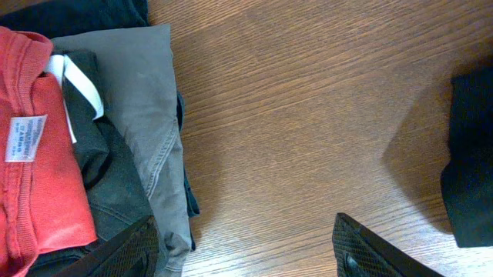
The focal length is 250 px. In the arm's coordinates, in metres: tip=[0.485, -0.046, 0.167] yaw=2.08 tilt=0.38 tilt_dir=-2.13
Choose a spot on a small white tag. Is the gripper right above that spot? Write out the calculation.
Small white tag: at (26, 126)
Going straight down, the gripper lands at: (277, 151)
Gap right in the picture ≈ -0.177 m
Gap up in the picture ≈ 0.029 m
Picture right, in the arm's axes = (cos(yaw), sin(yaw)) = (cos(2.08), sin(2.08)) = (-0.487, 0.873)
Picture up, in the arm's axes = (-sin(yaw), cos(yaw)) = (-0.873, -0.487)
Move = gap right × picture right + gap up × picture up = -0.177 × (-0.487, 0.873) + 0.029 × (-0.873, -0.487) = (0.061, -0.169) m
Target = tip + move = (0.485, -0.046) + (0.061, -0.169) = (0.546, -0.215) m
Length of the move = √(0.061² + (-0.169)²) = 0.180 m
Lined up (within 0.02 m)? 0.180 ≥ 0.02, so no
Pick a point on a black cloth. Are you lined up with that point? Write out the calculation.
Black cloth: at (467, 171)
Going straight down, the gripper lands at: (277, 151)
Gap right in the picture ≈ 0.166 m
Gap up in the picture ≈ -0.007 m
Picture right, in the arm's axes = (cos(yaw), sin(yaw)) = (cos(2.08), sin(2.08)) = (-0.487, 0.873)
Picture up, in the arm's axes = (-sin(yaw), cos(yaw)) = (-0.873, -0.487)
Move = gap right × picture right + gap up × picture up = 0.166 × (-0.487, 0.873) + (-0.007) × (-0.873, -0.487) = (-0.075, 0.148) m
Target = tip + move = (0.485, -0.046) + (-0.075, 0.148) = (0.410, 0.102) m
Length of the move = √((-0.075)² + 0.148²) = 0.166 m
Lined up (within 0.02 m)? 0.166 ≥ 0.02, so no
